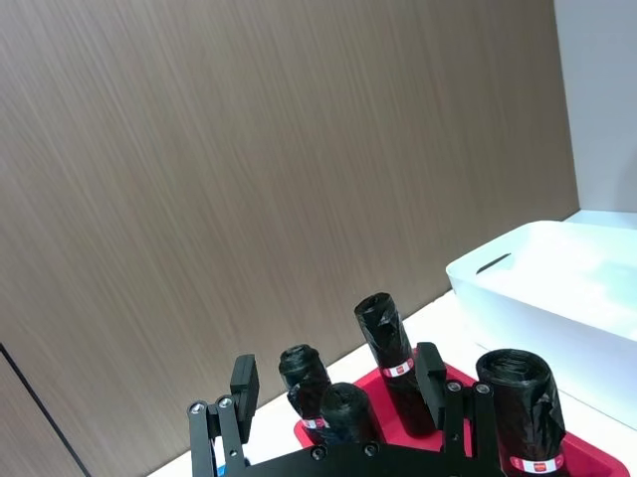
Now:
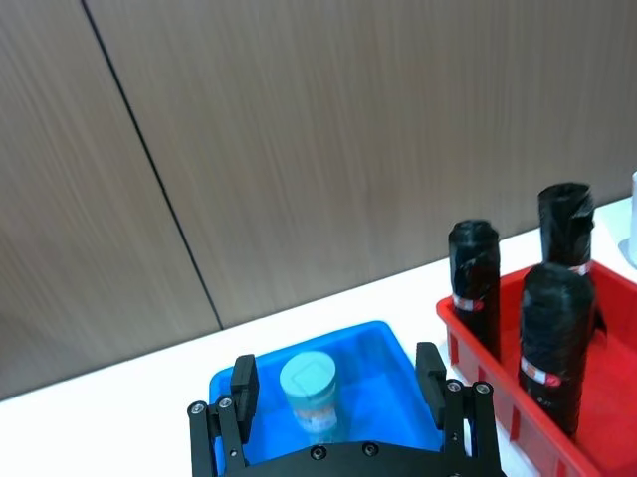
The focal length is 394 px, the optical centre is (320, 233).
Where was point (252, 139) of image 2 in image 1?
[107, 301]
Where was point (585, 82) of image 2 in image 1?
[401, 197]
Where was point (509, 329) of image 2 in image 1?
hidden
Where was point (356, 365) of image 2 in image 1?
out of view
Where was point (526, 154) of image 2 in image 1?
[371, 261]
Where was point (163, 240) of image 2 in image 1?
[21, 421]
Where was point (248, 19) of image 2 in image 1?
[87, 203]
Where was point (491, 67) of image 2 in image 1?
[317, 200]
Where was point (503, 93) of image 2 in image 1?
[334, 218]
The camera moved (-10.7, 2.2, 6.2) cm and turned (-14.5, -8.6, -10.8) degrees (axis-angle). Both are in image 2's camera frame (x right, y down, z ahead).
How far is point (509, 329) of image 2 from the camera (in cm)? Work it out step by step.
Same point in image 1: hidden, so can't triangulate
Depth: about 42.3 cm
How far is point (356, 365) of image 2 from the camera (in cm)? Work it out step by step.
Same point in image 1: out of view, so can't triangulate
Depth: about 39.2 cm
